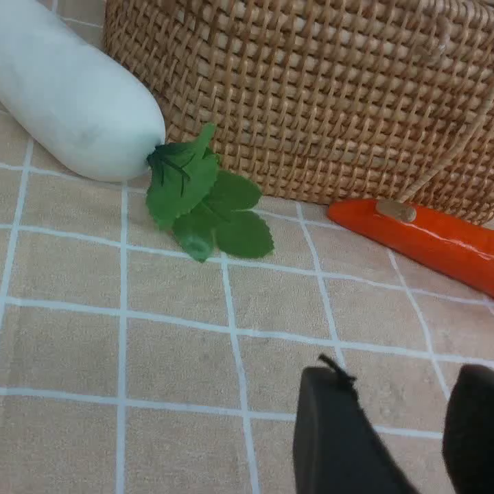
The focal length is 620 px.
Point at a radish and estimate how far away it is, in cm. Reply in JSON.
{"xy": [73, 97], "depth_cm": 28.2}
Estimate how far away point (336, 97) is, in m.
0.288
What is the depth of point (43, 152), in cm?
33.0
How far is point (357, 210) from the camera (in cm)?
34.2
